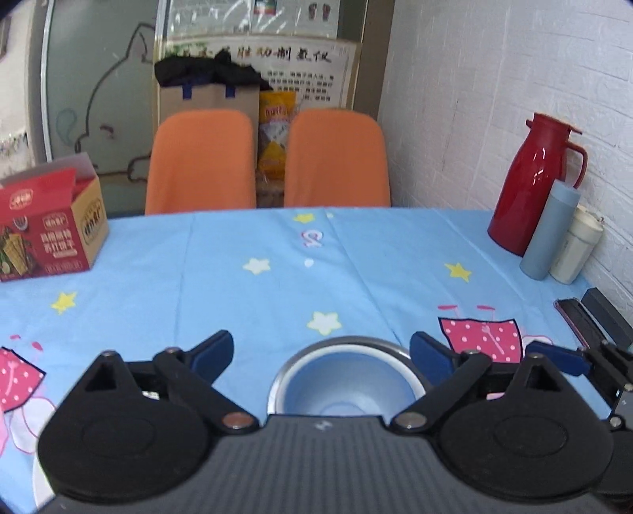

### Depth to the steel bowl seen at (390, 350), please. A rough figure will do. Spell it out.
Twenty-four centimetres.

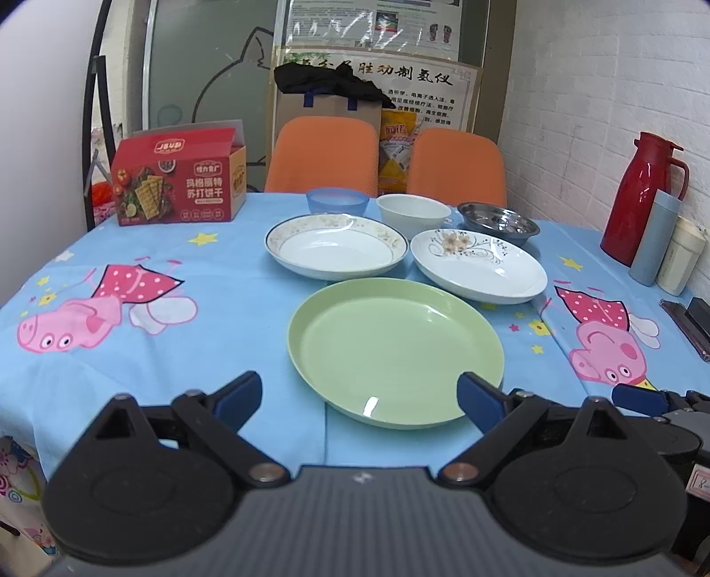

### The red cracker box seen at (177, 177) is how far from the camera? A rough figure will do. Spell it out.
Forty-four centimetres.

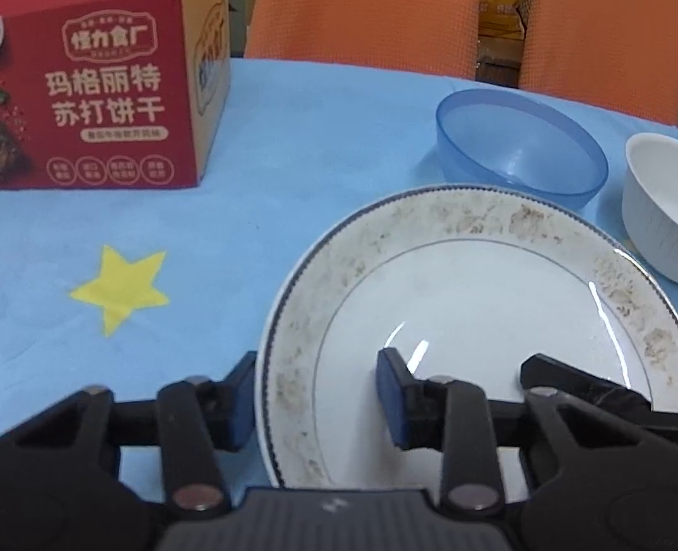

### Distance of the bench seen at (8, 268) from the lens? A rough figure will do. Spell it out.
Nineteen centimetres.

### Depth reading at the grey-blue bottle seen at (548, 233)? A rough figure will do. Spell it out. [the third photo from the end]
Forty centimetres.

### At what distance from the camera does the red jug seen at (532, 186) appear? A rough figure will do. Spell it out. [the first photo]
Forty-five centimetres.

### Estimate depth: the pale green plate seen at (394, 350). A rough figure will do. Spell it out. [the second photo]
Twenty-eight centimetres.

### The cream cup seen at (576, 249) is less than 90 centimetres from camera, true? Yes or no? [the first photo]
Yes.

